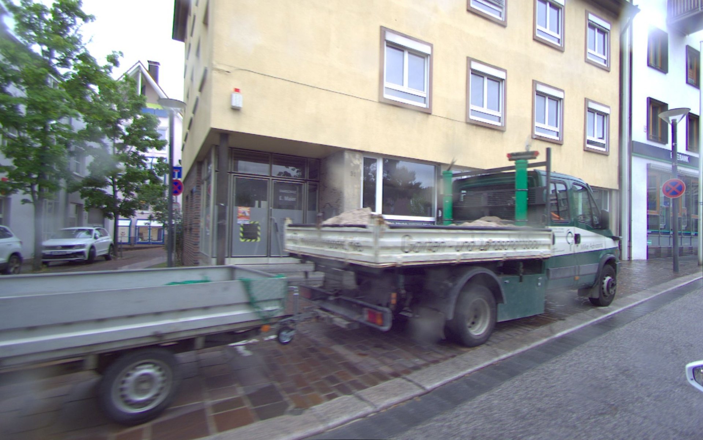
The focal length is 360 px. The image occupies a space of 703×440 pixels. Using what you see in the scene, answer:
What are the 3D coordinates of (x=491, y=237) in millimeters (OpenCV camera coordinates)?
(1700, 173, 4464)

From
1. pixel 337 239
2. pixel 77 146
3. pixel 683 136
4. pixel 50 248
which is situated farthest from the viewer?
pixel 77 146

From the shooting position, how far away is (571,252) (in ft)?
19.3

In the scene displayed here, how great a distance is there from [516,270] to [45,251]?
17843 mm

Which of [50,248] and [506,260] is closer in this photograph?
[506,260]

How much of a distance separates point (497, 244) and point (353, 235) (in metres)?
1.92

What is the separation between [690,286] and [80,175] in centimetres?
2920

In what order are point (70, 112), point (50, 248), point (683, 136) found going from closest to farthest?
point (70, 112), point (50, 248), point (683, 136)

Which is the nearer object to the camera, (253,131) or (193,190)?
(253,131)

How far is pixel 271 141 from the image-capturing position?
843 centimetres

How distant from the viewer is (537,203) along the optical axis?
5357mm

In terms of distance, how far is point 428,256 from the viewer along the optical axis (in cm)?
384

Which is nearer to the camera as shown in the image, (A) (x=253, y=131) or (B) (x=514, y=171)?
(B) (x=514, y=171)

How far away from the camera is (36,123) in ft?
35.4

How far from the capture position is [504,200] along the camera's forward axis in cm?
578

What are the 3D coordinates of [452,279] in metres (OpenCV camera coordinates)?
(1.14, 0.64, 4.22)

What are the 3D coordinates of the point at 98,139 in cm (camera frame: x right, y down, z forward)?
(-1527, -479, 2152)

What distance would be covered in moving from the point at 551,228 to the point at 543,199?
575 mm

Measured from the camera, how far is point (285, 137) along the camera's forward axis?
26.9 feet

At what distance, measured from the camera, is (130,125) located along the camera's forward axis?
22.6 m

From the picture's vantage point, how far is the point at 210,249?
29.0 ft

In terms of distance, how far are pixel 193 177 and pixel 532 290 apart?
9956mm

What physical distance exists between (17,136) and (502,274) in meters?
18.3
